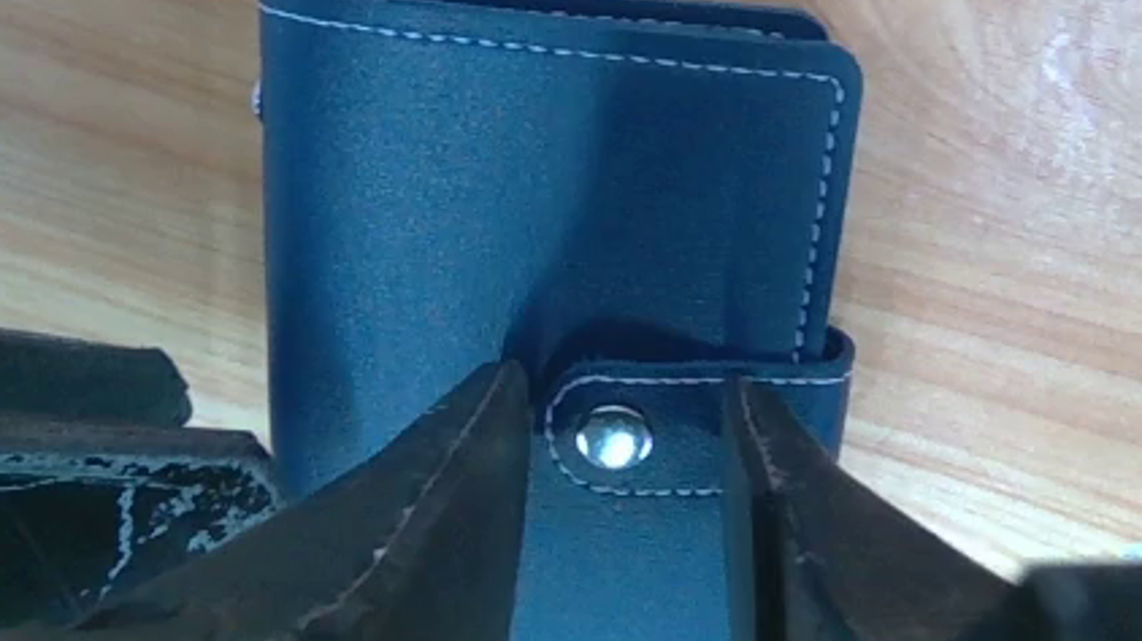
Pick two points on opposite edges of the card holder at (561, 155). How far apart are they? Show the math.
Real size ≈ 7.7 cm
Opposite edges: (271, 351), (847, 369)
Apparent size = √((847 - 271)² + (369 - 351)²) = 576 px
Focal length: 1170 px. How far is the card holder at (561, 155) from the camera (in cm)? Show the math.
Depth = focal length · real size / apparent size = 1170 · 7.7 / 576 = 15.6 cm
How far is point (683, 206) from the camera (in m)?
0.143
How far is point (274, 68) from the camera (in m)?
0.146
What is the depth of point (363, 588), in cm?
8.4
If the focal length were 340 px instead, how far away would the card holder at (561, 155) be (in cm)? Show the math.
Depth = focal length · real size / apparent size = 340 · 7.7 / 576 = 4.5 cm
